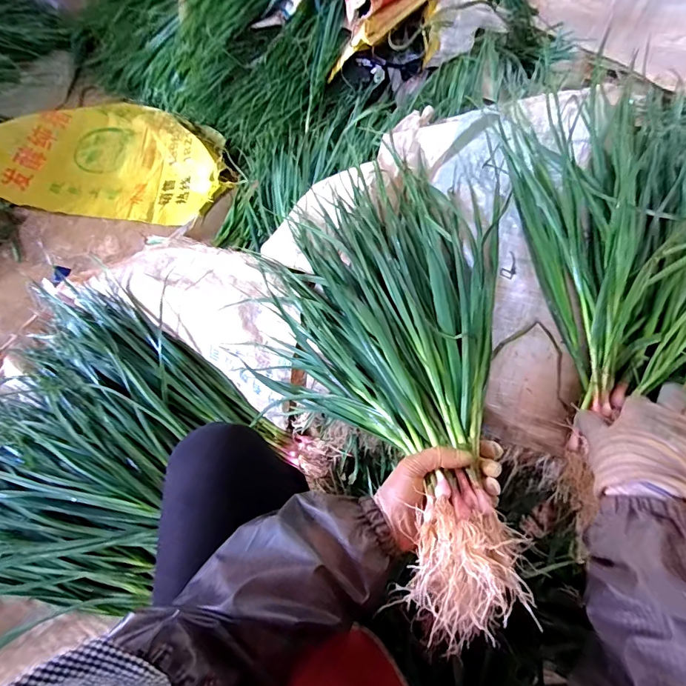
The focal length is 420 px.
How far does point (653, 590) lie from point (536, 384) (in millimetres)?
257

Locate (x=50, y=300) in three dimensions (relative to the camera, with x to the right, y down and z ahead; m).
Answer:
(-0.623, -0.091, 0.899)

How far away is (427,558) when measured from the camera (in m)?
0.359

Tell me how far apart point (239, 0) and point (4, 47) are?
2.529ft

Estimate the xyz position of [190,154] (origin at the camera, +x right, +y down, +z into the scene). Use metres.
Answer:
(-0.410, -0.507, 1.135)

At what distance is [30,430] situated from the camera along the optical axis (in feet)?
2.308

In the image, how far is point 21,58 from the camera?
125.3 cm

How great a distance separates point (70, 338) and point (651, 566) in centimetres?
92.3

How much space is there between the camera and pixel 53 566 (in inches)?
24.41

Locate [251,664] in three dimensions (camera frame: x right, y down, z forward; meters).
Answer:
(-0.073, 0.255, 0.335)

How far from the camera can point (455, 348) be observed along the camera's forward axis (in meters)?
0.465

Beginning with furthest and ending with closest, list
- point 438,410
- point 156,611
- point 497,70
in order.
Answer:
point 497,70, point 438,410, point 156,611

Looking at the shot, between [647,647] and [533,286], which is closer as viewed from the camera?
[647,647]

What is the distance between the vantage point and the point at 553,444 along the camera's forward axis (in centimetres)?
49.9

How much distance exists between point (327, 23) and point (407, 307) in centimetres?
84.0

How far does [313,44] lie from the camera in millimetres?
992

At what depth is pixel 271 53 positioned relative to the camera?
3.345 feet

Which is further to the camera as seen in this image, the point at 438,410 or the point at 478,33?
the point at 478,33

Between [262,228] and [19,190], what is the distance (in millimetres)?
755

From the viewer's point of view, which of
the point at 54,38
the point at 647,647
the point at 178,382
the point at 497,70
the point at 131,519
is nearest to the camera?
the point at 647,647

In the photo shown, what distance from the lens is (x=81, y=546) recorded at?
632mm

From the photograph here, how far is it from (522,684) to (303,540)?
1.537 feet

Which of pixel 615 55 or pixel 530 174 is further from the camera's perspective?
pixel 615 55
